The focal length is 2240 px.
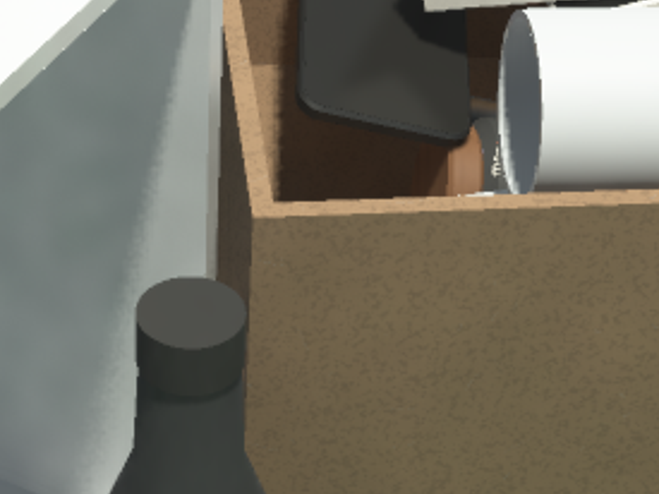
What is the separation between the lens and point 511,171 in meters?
0.840

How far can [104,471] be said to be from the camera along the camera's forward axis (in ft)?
2.727

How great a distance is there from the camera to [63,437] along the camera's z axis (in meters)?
0.831

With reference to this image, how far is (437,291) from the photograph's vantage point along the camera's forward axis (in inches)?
26.87

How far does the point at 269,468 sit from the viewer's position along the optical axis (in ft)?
2.369

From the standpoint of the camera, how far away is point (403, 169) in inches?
40.95

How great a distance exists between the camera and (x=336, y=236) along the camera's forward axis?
66.4 centimetres
